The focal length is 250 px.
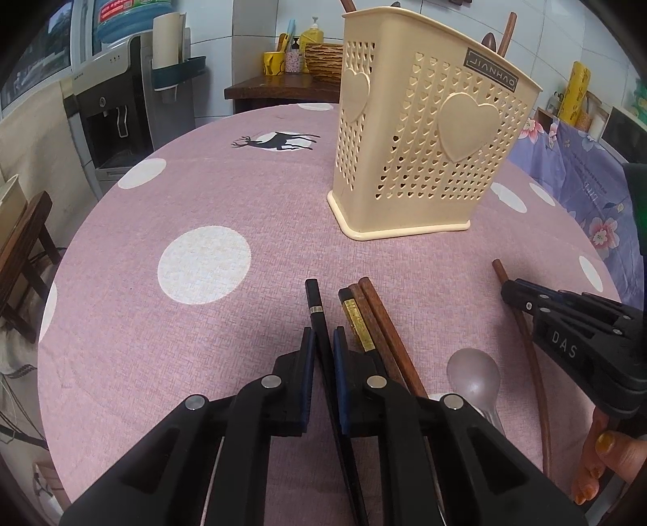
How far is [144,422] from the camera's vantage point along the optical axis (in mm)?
87

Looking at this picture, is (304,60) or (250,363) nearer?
(250,363)

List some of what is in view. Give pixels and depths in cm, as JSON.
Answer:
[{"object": "cream utensil holder", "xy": [421, 133], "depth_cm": 11.7}]

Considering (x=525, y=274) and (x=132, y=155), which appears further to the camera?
(x=132, y=155)

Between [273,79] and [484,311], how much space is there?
0.879 meters

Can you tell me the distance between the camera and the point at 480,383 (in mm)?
118

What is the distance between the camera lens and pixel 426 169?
0.466 feet

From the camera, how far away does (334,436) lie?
9.9cm

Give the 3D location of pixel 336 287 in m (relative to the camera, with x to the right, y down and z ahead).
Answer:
(0.008, 0.010, 0.153)

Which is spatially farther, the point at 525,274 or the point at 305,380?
the point at 525,274

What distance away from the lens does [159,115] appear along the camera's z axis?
1.648 feet

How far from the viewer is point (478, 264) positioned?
180mm

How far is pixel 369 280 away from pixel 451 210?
100mm

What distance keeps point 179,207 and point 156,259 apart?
6.1 cm

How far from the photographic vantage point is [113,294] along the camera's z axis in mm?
128

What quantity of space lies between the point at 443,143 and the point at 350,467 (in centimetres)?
18.4

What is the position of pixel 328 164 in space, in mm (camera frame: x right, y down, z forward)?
(5, -114, 248)

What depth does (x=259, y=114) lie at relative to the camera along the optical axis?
353 mm
